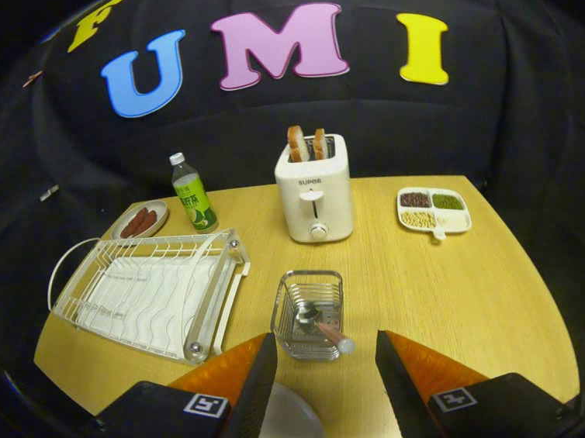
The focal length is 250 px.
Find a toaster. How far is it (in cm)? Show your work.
Location: (314, 181)
Edge pixels: (279, 192), (349, 185)
Apparent span = sqrt((349 - 279)^2 + (192 - 185)^2) = 70 px
True span ≈ 11.4 cm
Distance from the camera = focal length * true span / apparent span = 250 * 11.4 / 70 = 40.7 cm
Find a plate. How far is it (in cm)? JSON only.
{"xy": [155, 206], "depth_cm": 63.9}
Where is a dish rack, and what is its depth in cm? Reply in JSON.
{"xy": [149, 294], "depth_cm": 38.2}
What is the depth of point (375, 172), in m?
0.772
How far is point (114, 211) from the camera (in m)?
0.790
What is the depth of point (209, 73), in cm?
49.7
